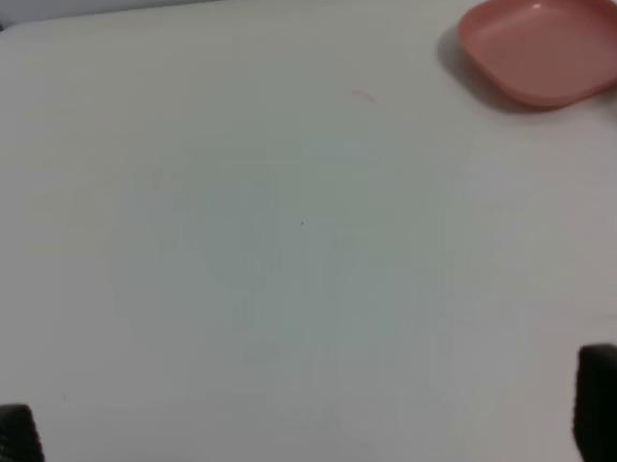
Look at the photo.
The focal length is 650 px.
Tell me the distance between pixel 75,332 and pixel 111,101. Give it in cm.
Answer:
23.3 cm
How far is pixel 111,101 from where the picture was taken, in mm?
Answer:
567 mm
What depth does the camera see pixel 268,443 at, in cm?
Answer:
36.3 cm
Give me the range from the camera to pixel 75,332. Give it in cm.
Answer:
41.7 cm
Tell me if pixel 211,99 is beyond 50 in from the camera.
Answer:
No
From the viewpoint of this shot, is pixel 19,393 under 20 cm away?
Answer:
No
